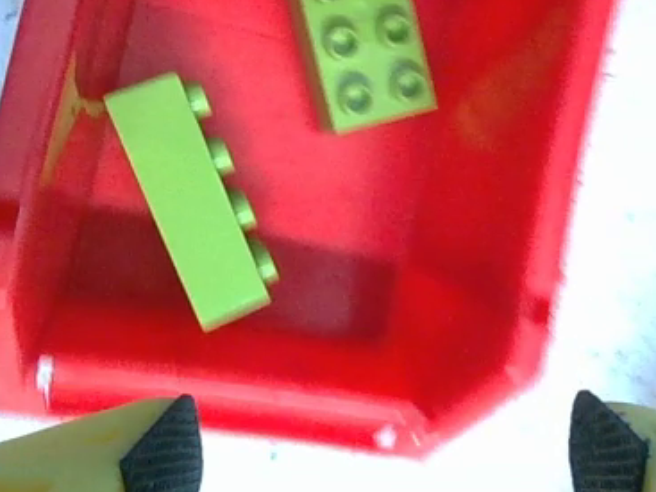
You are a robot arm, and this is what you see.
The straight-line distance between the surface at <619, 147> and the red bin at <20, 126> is 19.7 centimeters.
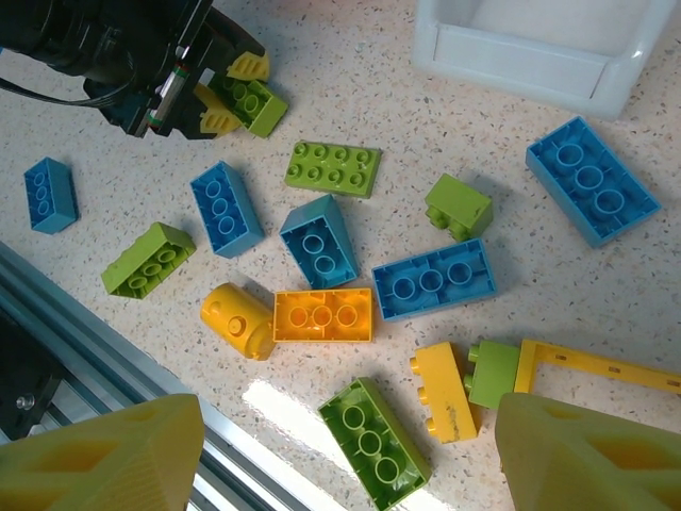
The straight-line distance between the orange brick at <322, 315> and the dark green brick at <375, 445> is 7.9 centimeters.
